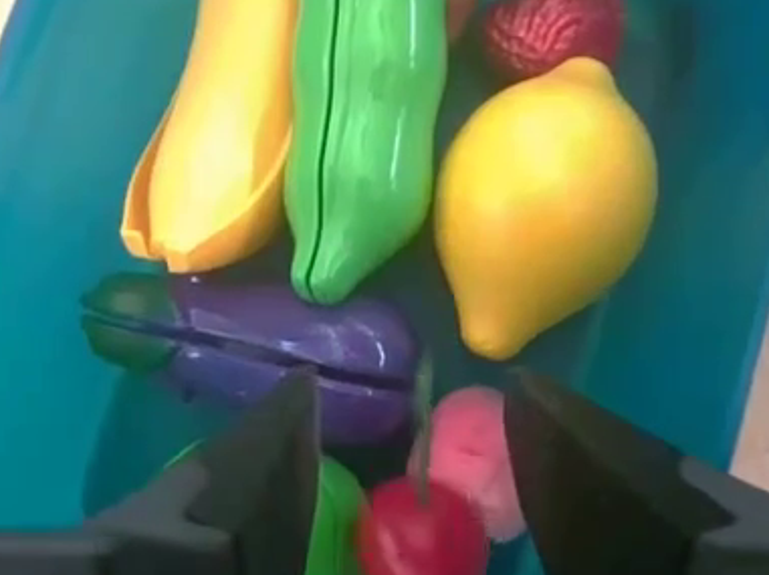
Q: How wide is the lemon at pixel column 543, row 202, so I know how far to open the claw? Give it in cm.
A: 4.7 centimetres.
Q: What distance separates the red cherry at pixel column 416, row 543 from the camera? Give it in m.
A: 0.120 metres.
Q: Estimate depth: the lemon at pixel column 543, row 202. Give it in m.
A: 0.124 metres.
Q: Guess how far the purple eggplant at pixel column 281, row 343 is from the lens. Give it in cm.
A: 13.0 centimetres.
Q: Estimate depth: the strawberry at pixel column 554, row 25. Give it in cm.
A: 13.7 centimetres.
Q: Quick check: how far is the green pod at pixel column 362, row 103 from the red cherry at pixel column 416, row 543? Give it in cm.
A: 8.4 centimetres.
